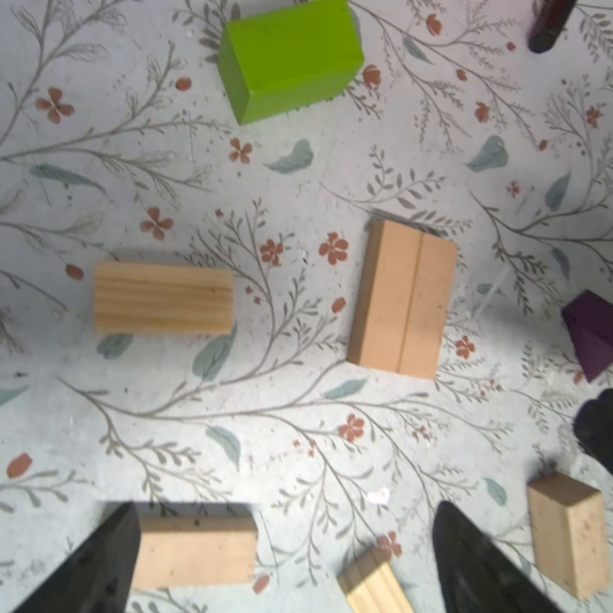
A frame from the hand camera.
Input: Please report the distance between the fingertips and the grooved block at [148, 297].
Output: 108 millimeters in a straight line.
Input: Please report the distance between the fingertips and the pale wood block at [566, 503].
Output: 226 millimeters in a straight line.
Input: Please report the distance between the fingertips and the lime-green block at [290, 58].
Output: 173 millimeters in a straight line.
